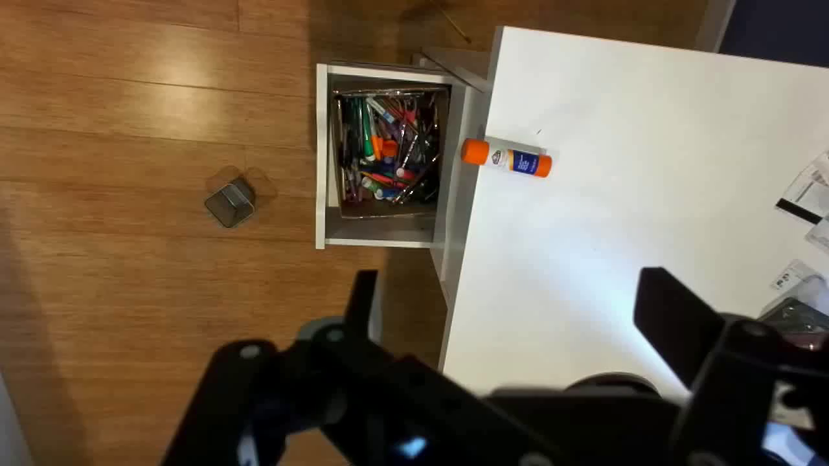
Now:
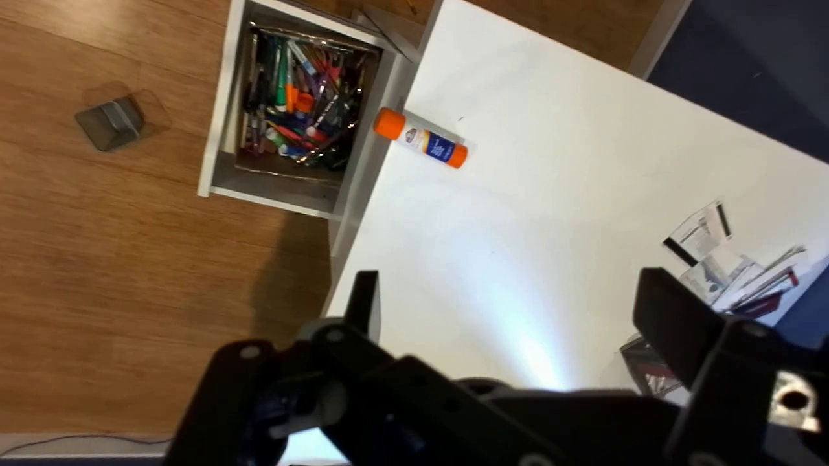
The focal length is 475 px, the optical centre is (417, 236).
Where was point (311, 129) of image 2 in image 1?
[400, 170]
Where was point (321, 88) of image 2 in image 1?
[402, 132]
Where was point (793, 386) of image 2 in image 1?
moved
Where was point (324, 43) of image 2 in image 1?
[398, 92]
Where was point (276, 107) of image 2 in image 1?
[366, 158]
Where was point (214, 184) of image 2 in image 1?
[327, 236]
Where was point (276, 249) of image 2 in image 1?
[384, 285]
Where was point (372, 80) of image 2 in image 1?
[447, 115]
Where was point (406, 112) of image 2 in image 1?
[487, 137]
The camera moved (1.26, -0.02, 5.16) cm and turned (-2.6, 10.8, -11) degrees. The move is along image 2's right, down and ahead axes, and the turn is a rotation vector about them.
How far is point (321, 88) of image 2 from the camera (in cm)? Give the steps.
In image 1: (402, 132)
Lens distortion: small
Corrected for the turn = (402, 132) rotated by (2.6, -10.8, 11) degrees = (334, 97)
Shift in x = 334 - 321 = 13 px
Pixels from centre = 334 - 417 = -83 px
Depth = (focal length × move right - pixels from centre × move ahead) / shift = (475 × 1.26 - (-83) × 5.16) / 13 = (598.5 - (-428.28)) / 13 = 1026.78 / 13 = 79.0 cm
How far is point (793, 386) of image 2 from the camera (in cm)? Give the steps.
In image 1: it moved, so can't triangulate
Depth by eye ≈ 11.2 cm
